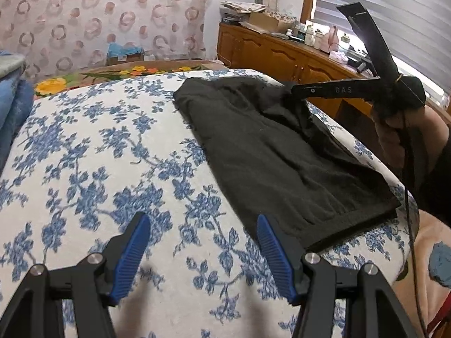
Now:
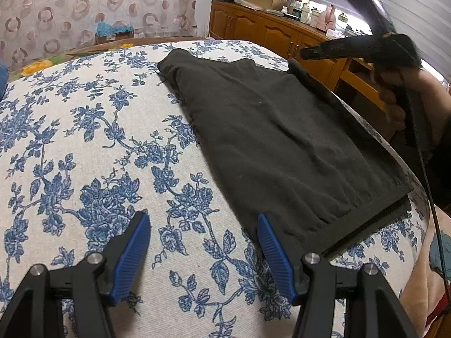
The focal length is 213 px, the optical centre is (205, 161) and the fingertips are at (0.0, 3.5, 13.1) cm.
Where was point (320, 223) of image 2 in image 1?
[306, 224]
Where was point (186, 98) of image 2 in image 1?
[198, 125]
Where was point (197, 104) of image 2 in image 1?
[207, 131]
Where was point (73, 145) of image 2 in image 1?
[104, 160]
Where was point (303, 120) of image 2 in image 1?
[298, 146]
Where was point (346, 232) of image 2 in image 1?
[330, 232]
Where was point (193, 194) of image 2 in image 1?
[205, 201]
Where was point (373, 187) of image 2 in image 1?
[358, 201]
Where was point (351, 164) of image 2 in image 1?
[339, 182]
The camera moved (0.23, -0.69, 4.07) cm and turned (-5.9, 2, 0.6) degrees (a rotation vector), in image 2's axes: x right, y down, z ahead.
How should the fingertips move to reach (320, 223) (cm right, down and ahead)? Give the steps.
In image 1: (306, 224)
Lens distortion: significant, but it mostly cancels in the depth
With the camera's turn undone = (306, 224) rotated by (5.9, -2, -0.6) degrees = (295, 199)
Shift in x = 295 - 320 = -25 px
Pixels from centre = 295 - 205 = 90 px
Depth = (focal length × move right - pixels from centre × move ahead) / shift = (213 × 0.23 - 90 × 4.07) / (-25) = (48.99 - 366.3) / (-25) = -317.31 / (-25) = 12.7 cm
Right of the camera ≈ 7.9 cm
Down from the camera ≈ 4.2 cm
From the fingertips = (right, down, depth) - fingertips = (7.9, 4.2, 12.7) - (0.0, 3.5, 13.1) = (7.9, 0.7, -0.4) cm
If I closed now, would that point be between the fingertips? no
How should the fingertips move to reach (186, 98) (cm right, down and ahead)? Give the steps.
In image 1: (198, 125)
Lens distortion: small
With the camera's turn undone = (198, 125) rotated by (5.9, -2, -0.6) degrees = (190, 102)
Shift in x = 190 - 186 = 4 px, too small to triangulate
Depth ≈ 19.3 cm
Right of the camera ≈ -1.7 cm
Down from the camera ≈ -6.0 cm
From the fingertips = (right, down, depth) - fingertips = (-1.7, -6.0, 19.3) - (0.0, 3.5, 13.1) = (-1.7, -9.5, 6.2) cm
If I closed now, would that point be between the fingertips? no
